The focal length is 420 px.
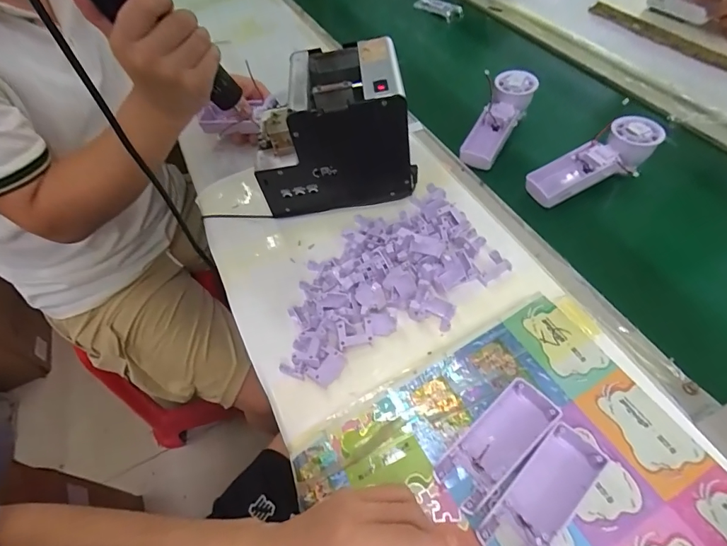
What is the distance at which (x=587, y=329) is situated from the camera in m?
0.391

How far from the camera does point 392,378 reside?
398mm

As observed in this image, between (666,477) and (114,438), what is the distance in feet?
4.828

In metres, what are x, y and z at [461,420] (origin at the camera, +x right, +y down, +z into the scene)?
(0.086, 0.129, 0.367)

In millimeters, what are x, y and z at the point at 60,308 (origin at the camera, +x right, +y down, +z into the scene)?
(-495, 58, 685)

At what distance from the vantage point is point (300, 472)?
0.364 m

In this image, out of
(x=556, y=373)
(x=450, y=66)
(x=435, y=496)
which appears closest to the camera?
(x=435, y=496)

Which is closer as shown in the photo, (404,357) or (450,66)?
(404,357)

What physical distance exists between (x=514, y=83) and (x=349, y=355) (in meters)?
0.446

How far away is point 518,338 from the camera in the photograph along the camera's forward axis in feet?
1.312

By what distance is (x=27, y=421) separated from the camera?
127.3cm

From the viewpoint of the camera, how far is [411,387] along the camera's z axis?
15.25 inches

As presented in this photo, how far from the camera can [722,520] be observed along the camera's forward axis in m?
0.305

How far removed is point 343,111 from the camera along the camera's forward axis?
42.0cm

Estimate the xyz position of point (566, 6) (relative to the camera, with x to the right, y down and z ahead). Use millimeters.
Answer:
(418, -550, 864)

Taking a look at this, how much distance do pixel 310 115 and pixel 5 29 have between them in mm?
390

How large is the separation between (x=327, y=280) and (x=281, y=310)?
60 millimetres

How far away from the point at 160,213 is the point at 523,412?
24.62 inches

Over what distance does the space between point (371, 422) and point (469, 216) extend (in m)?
0.259

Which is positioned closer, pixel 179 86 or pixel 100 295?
pixel 179 86

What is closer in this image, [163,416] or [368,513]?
[368,513]

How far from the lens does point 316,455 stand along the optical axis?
1.210 ft

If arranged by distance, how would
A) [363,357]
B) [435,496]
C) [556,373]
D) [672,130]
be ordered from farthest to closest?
[672,130] > [363,357] > [556,373] > [435,496]
